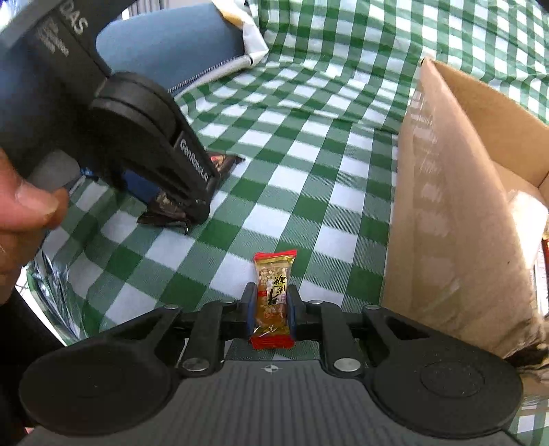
Prompt: What's the distance to point (x=113, y=314) from the camera position?
Response: Estimated at 6.3 in.

Prompt: What depth would a depth sensor at the camera report for the packet at (x=167, y=209)?
Response: Roughly 7.8 in.

Prompt: how much farther is point (x=290, y=98) compared to point (x=371, y=398)
Response: 13.0 in.

Prompt: Depth-wise, how much farther is point (x=328, y=153) than point (x=100, y=209)?
Response: Close to 3.4 in.

Prompt: depth from camera for point (x=322, y=91)
Response: Around 15.2 in.

Prompt: Depth of point (x=368, y=119) from the viewer?
Response: It's roughly 13.7 in from the lens.

